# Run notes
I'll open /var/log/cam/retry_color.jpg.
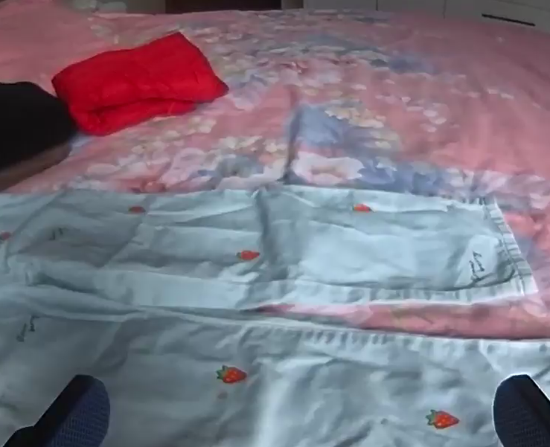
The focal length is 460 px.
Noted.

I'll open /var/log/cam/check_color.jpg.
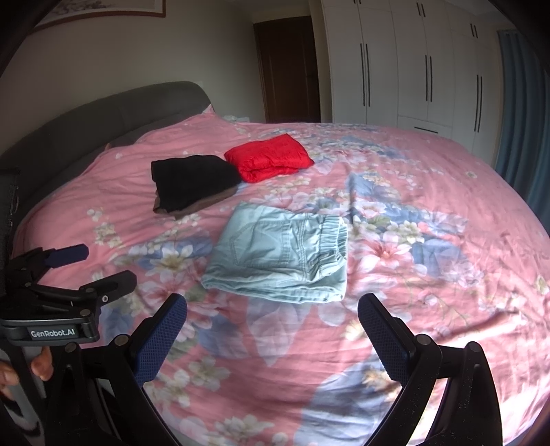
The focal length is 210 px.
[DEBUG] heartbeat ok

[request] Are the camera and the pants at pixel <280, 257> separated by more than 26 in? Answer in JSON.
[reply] {"answer": false}
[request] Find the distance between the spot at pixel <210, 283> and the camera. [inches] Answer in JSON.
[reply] {"answer_in": 12.9}
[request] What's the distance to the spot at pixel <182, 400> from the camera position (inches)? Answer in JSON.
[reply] {"answer_in": 7.3}
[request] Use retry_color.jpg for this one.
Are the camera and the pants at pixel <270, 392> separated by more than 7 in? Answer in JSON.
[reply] {"answer": true}
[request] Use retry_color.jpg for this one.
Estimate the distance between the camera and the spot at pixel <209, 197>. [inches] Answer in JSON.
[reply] {"answer_in": 18.5}
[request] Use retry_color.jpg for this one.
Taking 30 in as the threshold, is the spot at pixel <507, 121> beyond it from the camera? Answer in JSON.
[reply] {"answer": false}
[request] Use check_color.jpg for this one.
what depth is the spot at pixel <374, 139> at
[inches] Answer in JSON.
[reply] {"answer_in": 36.6}
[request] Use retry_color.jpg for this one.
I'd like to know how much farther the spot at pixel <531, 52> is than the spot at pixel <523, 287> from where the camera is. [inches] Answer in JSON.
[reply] {"answer_in": 25.3}
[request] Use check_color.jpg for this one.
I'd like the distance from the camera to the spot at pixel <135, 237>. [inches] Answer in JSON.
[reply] {"answer_in": 18.4}
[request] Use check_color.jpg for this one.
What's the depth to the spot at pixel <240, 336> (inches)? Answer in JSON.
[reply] {"answer_in": 10.4}
